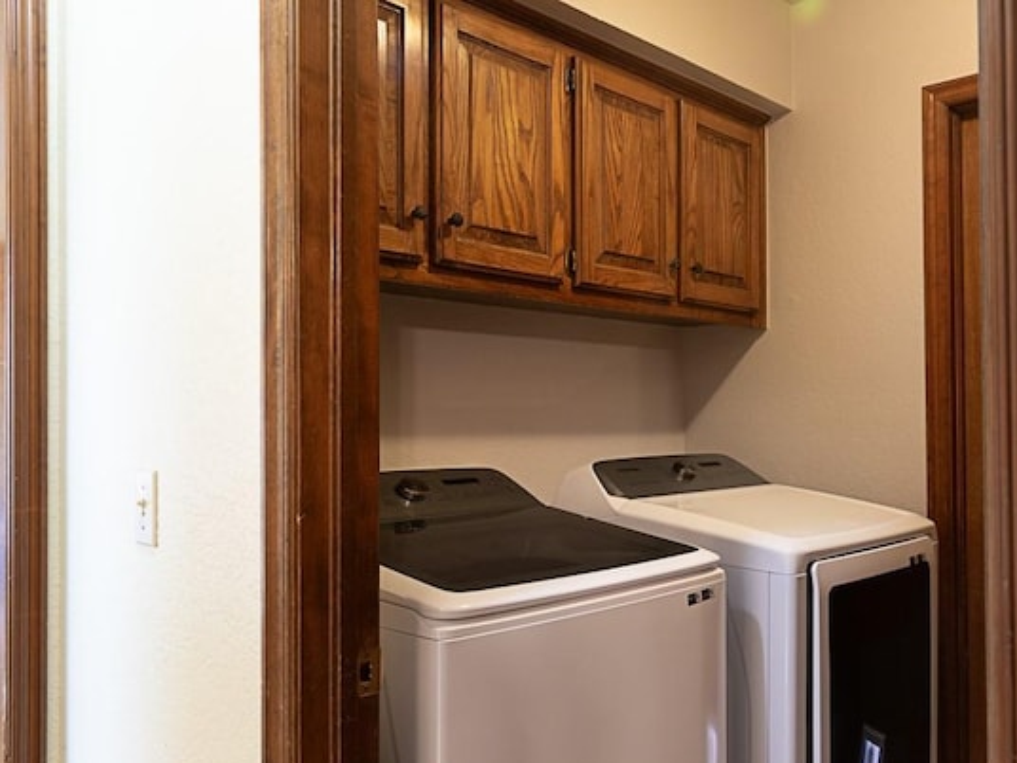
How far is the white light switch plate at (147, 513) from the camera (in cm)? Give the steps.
Opposite edges: (146, 471), (147, 547)
True size ≈ 10.8 cm
Size in the image = √((147 − 146)² + (547 − 471)²) = 76 px
Focal length ≈ 810 px
Depth = focal length × true size ÷ size in the image = 810 × 10.8 ÷ 76 = 115.1 cm
